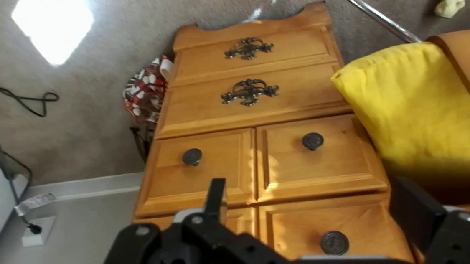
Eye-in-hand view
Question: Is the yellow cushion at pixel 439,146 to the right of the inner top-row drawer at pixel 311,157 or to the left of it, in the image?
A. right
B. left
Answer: A.

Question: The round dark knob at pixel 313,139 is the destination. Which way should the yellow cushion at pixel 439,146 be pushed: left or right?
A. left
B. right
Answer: A.

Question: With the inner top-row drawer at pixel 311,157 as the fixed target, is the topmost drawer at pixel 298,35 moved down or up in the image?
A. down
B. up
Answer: A.

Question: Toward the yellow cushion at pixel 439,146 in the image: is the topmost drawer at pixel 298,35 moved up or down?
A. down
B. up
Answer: A.

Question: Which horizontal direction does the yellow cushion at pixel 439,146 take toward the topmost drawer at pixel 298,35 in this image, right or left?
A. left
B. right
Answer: A.

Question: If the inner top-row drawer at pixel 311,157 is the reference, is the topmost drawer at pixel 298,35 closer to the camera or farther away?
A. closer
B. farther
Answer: B.

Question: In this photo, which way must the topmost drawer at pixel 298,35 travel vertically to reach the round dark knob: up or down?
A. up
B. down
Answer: B.

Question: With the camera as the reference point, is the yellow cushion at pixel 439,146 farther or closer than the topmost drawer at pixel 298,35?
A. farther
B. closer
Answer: B.

